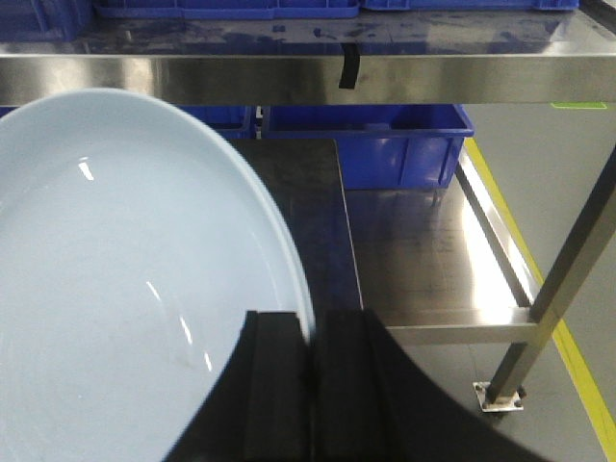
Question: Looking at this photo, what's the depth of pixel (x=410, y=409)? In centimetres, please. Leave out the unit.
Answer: 8

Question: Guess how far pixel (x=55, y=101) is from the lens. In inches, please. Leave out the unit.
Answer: 6

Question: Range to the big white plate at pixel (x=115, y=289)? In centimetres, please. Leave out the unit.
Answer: 16

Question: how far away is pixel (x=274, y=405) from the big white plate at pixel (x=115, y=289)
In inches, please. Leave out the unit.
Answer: 4

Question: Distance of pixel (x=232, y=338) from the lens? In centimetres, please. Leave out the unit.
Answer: 15

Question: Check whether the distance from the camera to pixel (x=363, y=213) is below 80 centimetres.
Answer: no

